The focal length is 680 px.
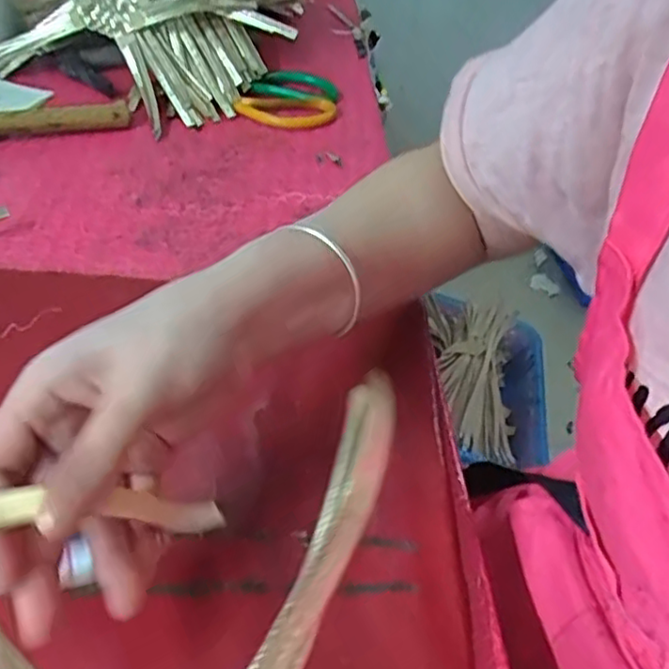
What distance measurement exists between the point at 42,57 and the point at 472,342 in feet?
2.481

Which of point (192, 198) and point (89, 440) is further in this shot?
point (192, 198)

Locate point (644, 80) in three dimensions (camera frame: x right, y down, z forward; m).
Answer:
(0.108, -0.089, 0.237)

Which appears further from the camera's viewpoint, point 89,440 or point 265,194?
point 265,194

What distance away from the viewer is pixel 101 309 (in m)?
0.436

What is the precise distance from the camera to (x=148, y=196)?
534mm

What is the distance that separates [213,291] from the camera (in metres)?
0.257

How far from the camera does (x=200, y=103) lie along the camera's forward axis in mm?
628

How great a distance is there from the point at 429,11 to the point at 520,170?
116.6 cm

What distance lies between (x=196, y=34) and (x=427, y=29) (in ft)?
2.710

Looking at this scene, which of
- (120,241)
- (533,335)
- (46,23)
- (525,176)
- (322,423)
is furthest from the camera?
(533,335)

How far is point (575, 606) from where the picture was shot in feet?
1.131

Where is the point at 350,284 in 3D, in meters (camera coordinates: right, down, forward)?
(0.007, -0.023, 0.313)

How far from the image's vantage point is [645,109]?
0.785ft

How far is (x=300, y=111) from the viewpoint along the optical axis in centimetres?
64.1

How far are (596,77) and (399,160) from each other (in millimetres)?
134

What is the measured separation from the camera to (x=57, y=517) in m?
0.212

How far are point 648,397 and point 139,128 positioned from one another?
0.509 meters

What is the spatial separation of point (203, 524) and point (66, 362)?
0.081 m

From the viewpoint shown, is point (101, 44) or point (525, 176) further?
point (101, 44)

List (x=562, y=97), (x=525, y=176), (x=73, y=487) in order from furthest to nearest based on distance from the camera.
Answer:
(x=525, y=176) > (x=562, y=97) > (x=73, y=487)

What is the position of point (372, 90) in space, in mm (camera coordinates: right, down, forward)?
(39, -251, 701)

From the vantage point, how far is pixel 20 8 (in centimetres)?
65.3
